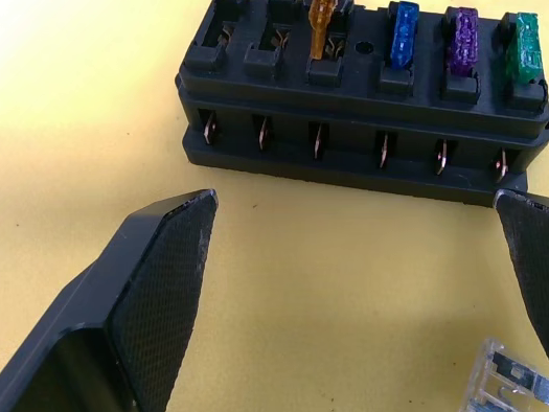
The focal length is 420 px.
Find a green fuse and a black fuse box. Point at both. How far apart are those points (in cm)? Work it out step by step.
Green fuse: pixel (524, 56), depth: about 9.8 cm
Black fuse box: pixel (341, 119), depth: about 10.5 cm
Difference across the image: about 4.5 cm
Depth difference = 10.5 - 9.8 = 0.7 cm
Straight-line distance = sqrt(difference across the image^2 + depth difference^2) = sqrt(4.5^2 + 0.7^2) = 4.6 cm
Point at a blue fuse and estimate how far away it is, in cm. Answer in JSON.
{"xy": [408, 9], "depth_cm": 10.6}
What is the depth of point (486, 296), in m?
0.101
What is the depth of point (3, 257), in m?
0.109
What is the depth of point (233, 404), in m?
0.091
